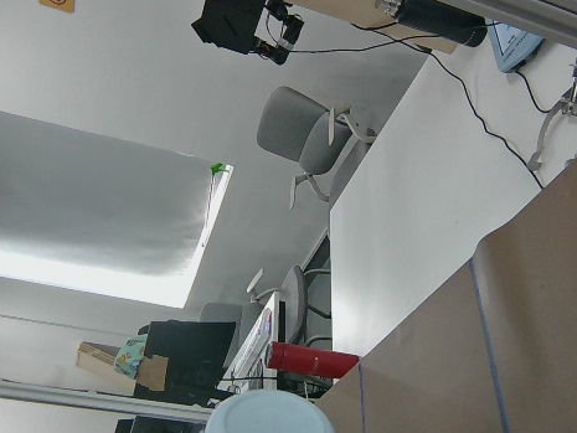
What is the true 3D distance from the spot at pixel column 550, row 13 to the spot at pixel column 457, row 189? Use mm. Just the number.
659
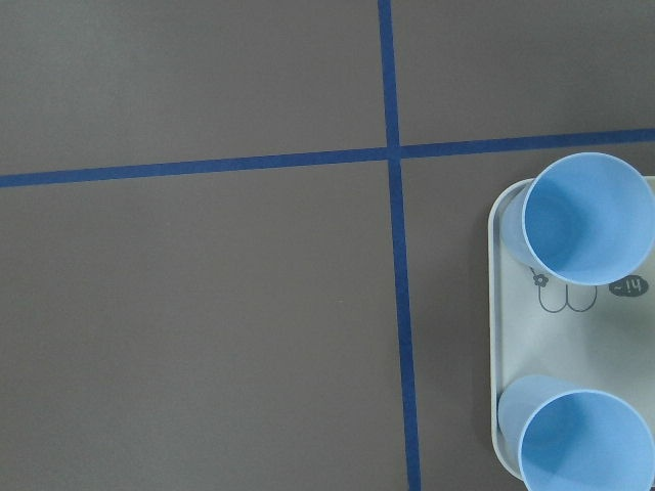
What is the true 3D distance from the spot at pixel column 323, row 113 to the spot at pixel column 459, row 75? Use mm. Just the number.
108
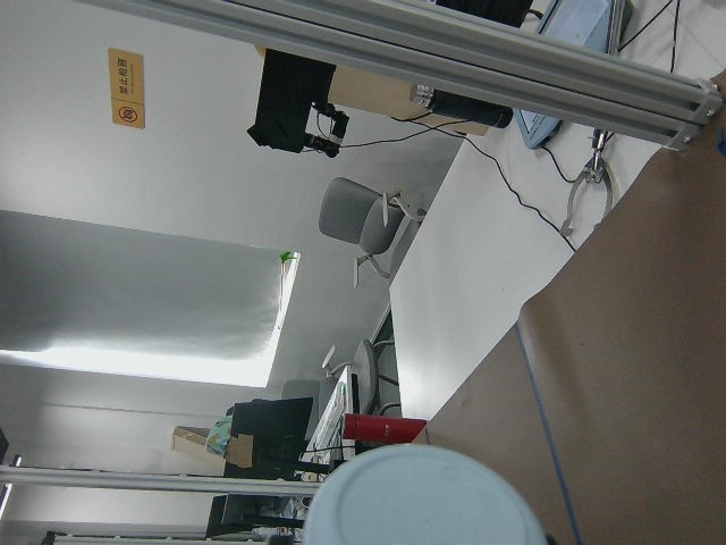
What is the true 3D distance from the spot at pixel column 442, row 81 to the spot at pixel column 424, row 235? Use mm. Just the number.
1128
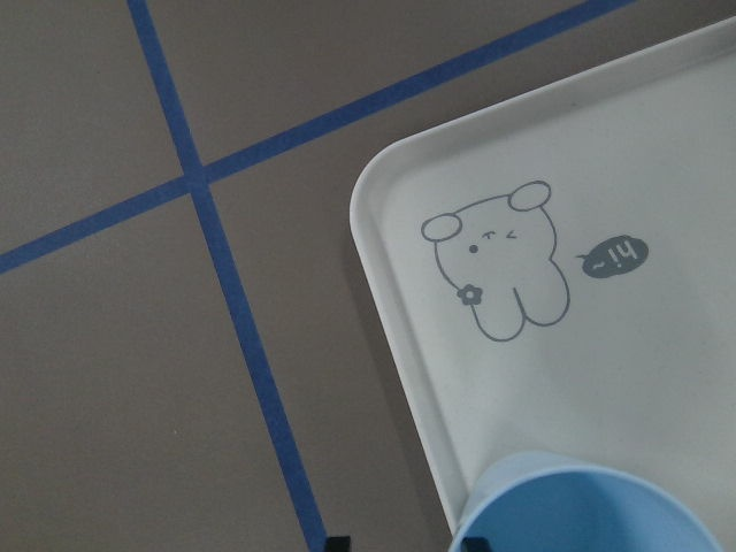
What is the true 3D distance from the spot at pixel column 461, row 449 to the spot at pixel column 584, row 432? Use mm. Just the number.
51
